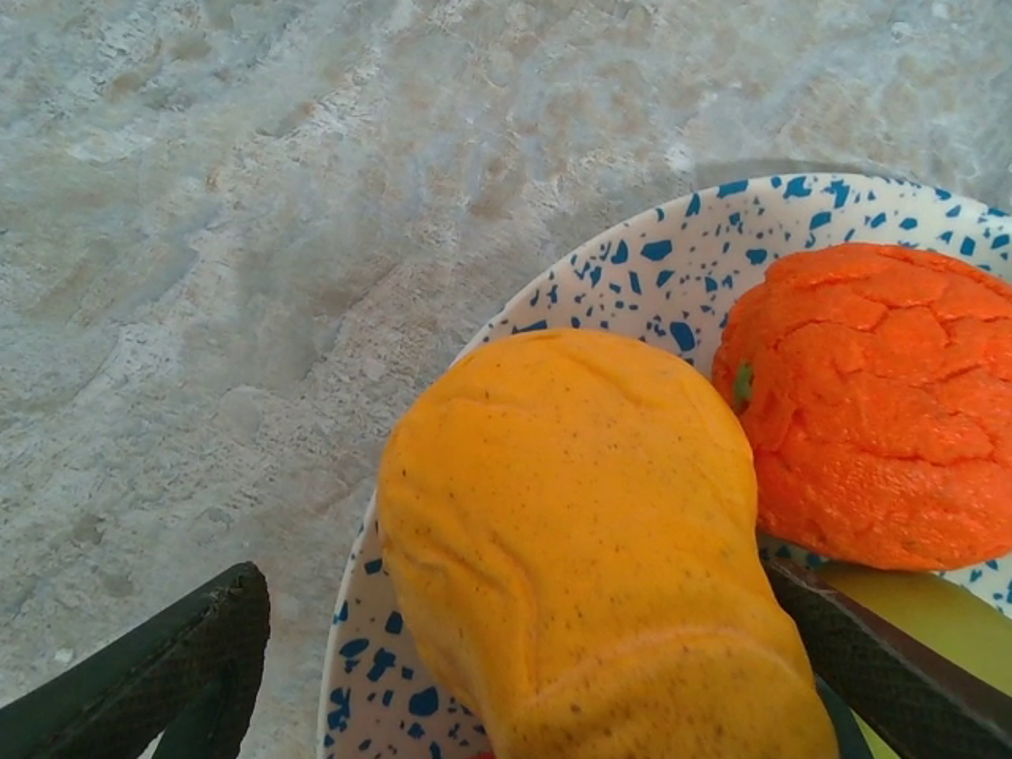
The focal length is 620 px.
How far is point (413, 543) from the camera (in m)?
0.09
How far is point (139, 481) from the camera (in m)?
0.13
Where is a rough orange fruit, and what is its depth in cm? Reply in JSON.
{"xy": [886, 411], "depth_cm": 9.6}
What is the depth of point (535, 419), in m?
0.09
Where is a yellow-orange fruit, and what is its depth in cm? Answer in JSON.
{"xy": [570, 538], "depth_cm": 7.6}
